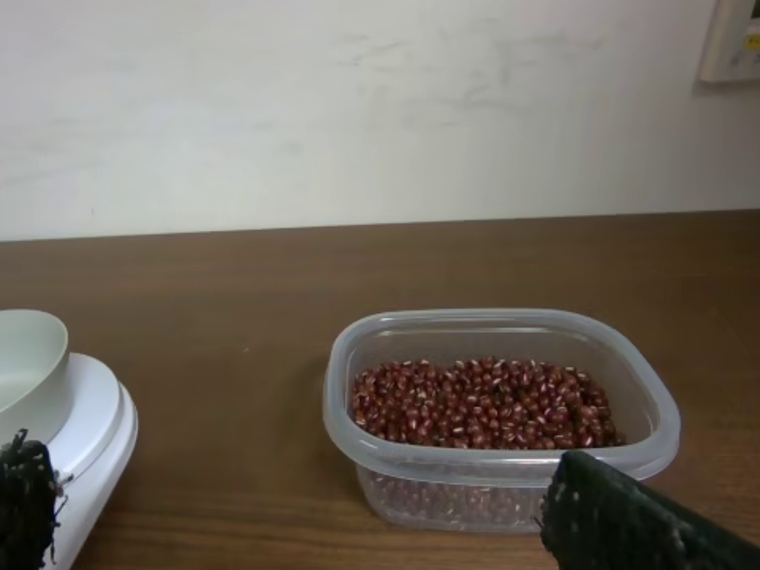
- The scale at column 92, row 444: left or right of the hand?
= left
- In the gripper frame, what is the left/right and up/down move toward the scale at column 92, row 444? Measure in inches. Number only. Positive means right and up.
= [-4.9, -5.2]
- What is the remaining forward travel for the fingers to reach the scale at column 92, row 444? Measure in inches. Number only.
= 6.1
